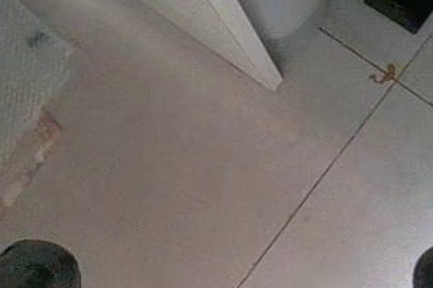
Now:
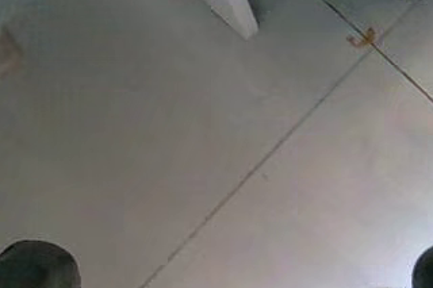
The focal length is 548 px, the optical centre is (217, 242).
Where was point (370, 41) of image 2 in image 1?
[391, 76]
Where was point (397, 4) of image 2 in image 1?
[413, 39]
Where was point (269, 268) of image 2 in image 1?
out of view
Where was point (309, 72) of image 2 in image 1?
[336, 113]
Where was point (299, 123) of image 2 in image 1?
[333, 163]
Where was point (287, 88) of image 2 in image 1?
[317, 131]
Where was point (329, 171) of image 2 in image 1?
[368, 204]
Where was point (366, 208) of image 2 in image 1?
[408, 236]
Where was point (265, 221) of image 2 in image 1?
[312, 259]
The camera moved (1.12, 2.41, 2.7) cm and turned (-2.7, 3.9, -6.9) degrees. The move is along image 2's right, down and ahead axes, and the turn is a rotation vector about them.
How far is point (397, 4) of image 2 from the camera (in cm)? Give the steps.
Match in image 1: (413, 39)
Lens distortion: small
Without the rotation = (413, 39) rotated by (2.7, -3.9, 6.9) degrees = (399, 37)
Disparity in y = 37 - 4 = 33 px
Pixels from centre = 37 - 242 = -205 px
Depth = (focal length * move down - pixels from centre * move ahead) / disparity = (548 * 2.41 - (-205) * 2.7) / 33 = (1320.68 - (-553.5)) / 33 = 1874.18 / 33 = 56.8 cm
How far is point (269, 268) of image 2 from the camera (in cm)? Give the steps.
Match in image 1: out of view, so can't triangulate
Depth by eye ~ 61.4 cm
